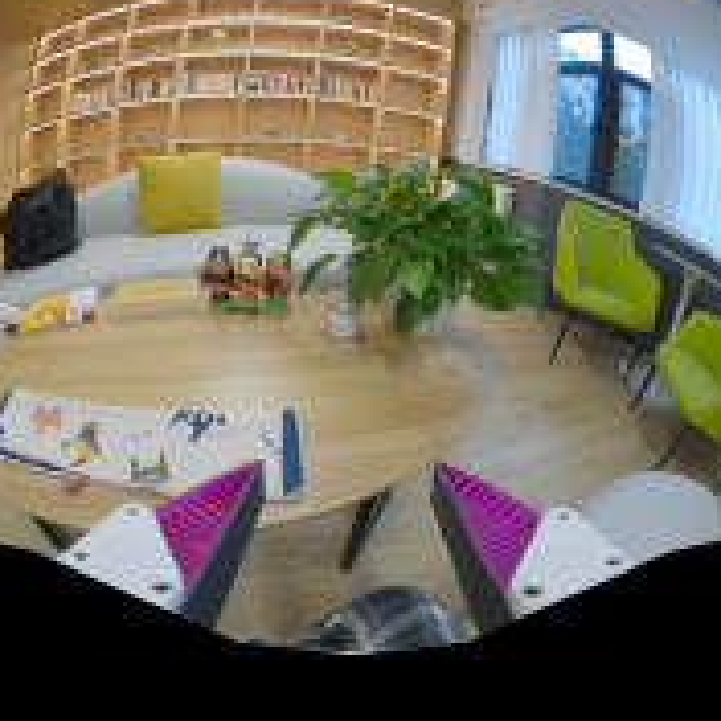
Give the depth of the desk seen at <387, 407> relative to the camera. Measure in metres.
From the viewpoint of this photo, the desk seen at <387, 407> is 0.528m away.
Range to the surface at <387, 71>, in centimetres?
The estimated depth of the surface at <387, 71> from the camera is 225.9cm.
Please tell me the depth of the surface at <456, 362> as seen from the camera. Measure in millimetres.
The camera is separated from the surface at <456, 362> by 662mm.
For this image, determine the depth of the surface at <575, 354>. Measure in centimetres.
The depth of the surface at <575, 354> is 185.0cm.
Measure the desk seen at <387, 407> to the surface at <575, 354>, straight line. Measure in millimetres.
distance from the desk seen at <387, 407> to the surface at <575, 354> is roughly 1810mm
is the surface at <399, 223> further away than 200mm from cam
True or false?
True
